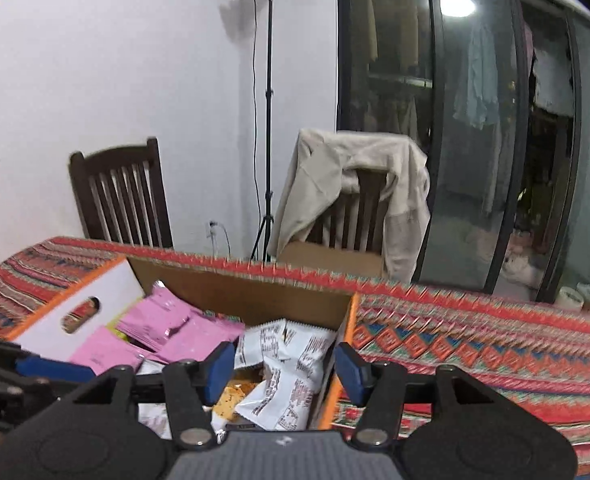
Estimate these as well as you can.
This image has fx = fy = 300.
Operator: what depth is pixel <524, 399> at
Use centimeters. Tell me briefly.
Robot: Pixel <524, 399> is at a depth of 22.3cm.
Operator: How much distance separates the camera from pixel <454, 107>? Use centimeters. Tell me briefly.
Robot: From the viewpoint of this photo, pixel <454, 107> is 153.9cm away.
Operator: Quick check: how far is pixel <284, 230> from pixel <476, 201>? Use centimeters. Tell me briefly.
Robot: Straight-line distance, pixel <284, 230> to pixel <476, 201>: 135.6cm.
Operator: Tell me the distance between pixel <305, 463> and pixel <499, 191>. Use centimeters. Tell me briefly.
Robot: The actual distance between pixel <305, 463> and pixel <499, 191> is close to 209.7cm.
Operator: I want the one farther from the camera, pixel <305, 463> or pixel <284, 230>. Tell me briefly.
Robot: Between pixel <305, 463> and pixel <284, 230>, the one lying at greater depth is pixel <284, 230>.
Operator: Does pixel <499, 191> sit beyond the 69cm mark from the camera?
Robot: Yes.
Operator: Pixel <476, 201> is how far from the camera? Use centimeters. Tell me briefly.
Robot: In camera coordinates, pixel <476, 201> has a depth of 168.8cm.
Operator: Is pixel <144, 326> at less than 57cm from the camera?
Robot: Yes.
